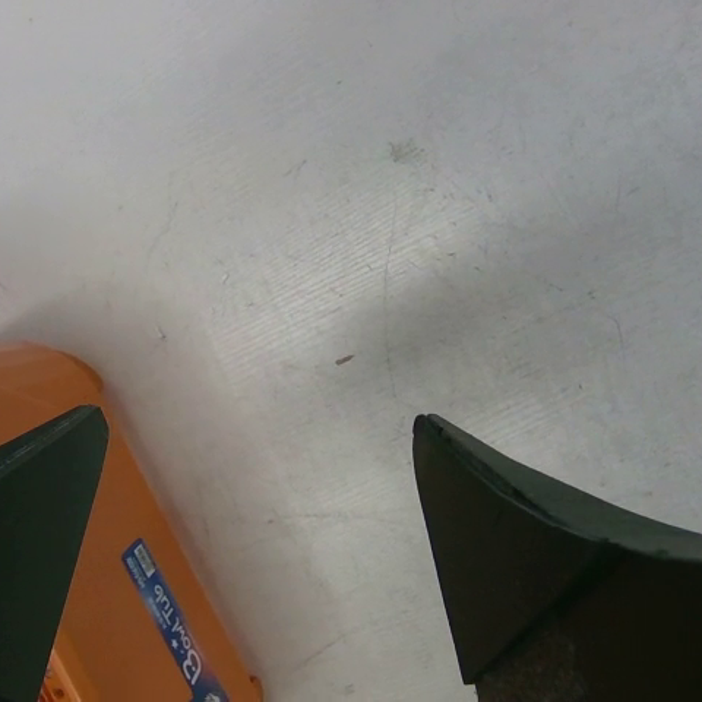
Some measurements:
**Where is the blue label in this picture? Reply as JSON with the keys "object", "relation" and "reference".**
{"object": "blue label", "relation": "on", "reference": "orange tub"}

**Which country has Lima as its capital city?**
Peru

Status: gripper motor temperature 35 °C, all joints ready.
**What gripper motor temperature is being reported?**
35 °C

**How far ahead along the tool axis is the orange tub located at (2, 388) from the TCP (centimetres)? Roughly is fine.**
9

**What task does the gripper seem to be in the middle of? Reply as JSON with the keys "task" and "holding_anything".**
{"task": "unclear, perhaps approaching the container", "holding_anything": false}

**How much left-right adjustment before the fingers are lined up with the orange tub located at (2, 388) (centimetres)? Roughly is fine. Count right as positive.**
-14

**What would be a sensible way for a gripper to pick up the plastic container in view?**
Grip its rim and lift it level

